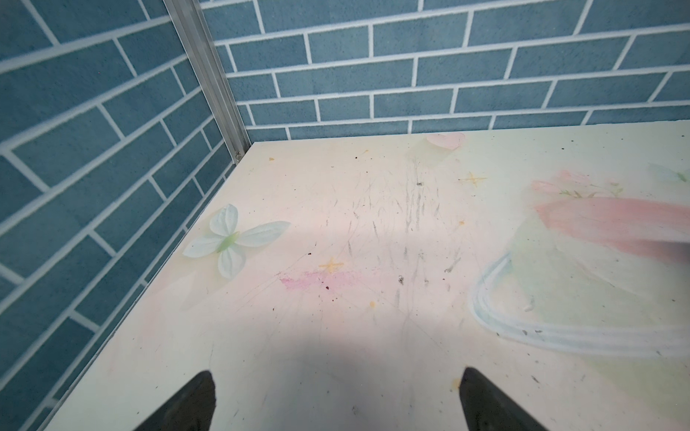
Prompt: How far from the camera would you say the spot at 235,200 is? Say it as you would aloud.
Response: Three hundred thirty-one millimetres

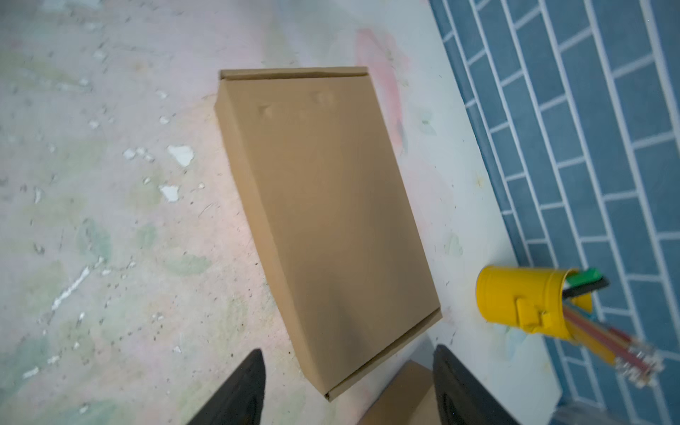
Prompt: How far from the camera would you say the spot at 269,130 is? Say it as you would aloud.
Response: Two hundred fourteen millimetres

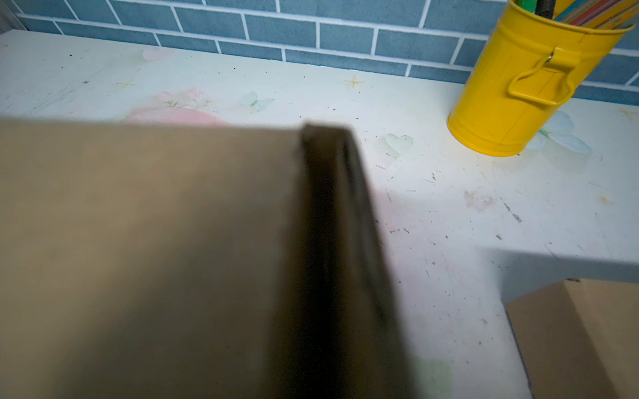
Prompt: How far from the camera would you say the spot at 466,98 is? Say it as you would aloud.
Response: Two hundred fifty-five millimetres

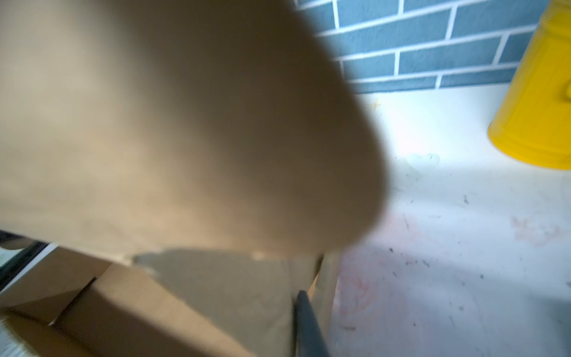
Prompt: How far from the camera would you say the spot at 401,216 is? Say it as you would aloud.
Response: Two hundred two millimetres

